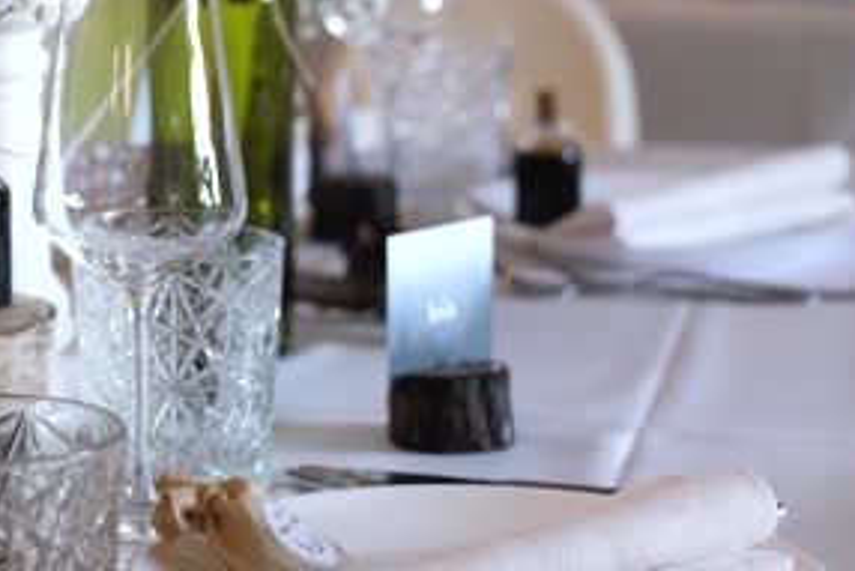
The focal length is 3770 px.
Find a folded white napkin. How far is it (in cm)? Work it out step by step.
Pixel: (724, 204)
Endpoints: (551, 234), (850, 177)
Size in pixels = sqrt((850 - 551)**2 + (234 - 177)**2) = 304 px
True size ~ 16.1 cm
Distance from the camera = focal length * true size / size in pixels = 3770 * 16.1 / 304 = 199.7 cm
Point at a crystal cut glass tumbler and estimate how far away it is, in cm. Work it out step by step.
Pixel: (195, 357)
Endpoints: (195, 261), (195, 473)
Size in pixels = 473 - 261 = 212 px
True size ~ 8.7 cm
Distance from the camera = focal length * true size / size in pixels = 3770 * 8.7 / 212 = 154.7 cm
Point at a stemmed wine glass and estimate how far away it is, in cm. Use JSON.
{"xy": [139, 150], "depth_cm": 146.1}
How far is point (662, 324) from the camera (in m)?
1.840
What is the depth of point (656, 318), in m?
1.855
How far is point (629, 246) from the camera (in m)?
1.928
